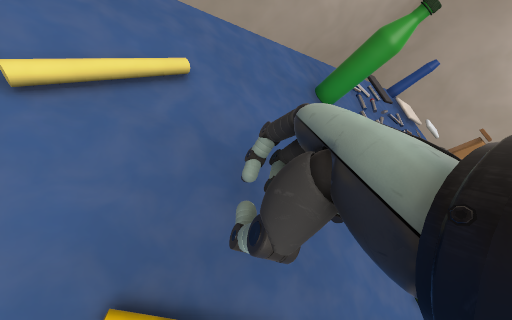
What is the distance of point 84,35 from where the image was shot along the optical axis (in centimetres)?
23.5

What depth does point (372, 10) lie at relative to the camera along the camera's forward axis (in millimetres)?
1821

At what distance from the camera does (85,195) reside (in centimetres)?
16.7

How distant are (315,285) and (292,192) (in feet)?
0.795

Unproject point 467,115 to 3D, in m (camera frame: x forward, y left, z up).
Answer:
(1.844, -1.982, 0.417)

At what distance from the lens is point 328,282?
0.271 m

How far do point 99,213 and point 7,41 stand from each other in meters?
0.190

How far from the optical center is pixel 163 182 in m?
0.208

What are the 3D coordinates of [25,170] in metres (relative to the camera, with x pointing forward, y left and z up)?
(0.153, 0.180, -0.008)

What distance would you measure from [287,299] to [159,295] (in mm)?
140

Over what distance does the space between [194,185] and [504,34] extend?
9.130 feet

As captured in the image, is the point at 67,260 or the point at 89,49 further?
the point at 89,49

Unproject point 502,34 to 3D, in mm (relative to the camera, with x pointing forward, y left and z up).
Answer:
(1648, -2064, 1051)

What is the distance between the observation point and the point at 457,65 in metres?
1.856

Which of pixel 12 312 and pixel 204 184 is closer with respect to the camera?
pixel 12 312

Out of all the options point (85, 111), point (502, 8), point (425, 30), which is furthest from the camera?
point (425, 30)

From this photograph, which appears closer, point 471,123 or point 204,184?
point 204,184

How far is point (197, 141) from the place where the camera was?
0.842 feet

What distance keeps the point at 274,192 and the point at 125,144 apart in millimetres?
189

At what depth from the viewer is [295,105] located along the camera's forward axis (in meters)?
0.458

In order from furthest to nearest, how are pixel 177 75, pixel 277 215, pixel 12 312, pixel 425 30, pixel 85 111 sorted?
1. pixel 425 30
2. pixel 177 75
3. pixel 85 111
4. pixel 12 312
5. pixel 277 215

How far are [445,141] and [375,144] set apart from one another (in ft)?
8.779

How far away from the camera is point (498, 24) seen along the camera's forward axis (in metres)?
1.657
